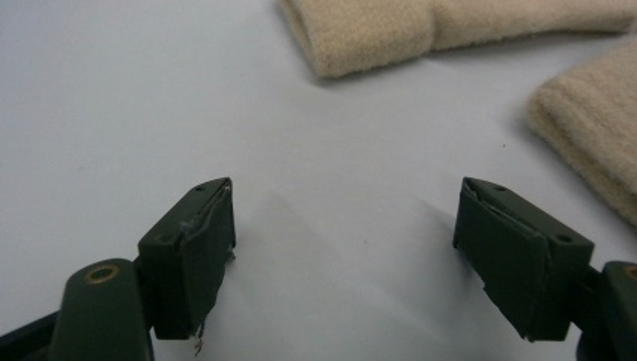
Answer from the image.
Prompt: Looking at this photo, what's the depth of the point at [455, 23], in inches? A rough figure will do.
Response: The point at [455, 23] lies at roughly 5 inches from the camera.

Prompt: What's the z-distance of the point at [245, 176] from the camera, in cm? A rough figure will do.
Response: The distance from the camera to the point at [245, 176] is 12 centimetres.

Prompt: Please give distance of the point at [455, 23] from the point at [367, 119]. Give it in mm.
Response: The straight-line distance between the point at [455, 23] and the point at [367, 119] is 56 millimetres.

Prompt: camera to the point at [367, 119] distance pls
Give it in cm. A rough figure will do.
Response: The distance between the lens and the point at [367, 119] is 13 centimetres.

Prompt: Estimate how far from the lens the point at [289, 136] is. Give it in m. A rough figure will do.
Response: The distance from the camera to the point at [289, 136] is 0.13 metres.

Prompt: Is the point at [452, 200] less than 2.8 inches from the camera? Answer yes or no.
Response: no

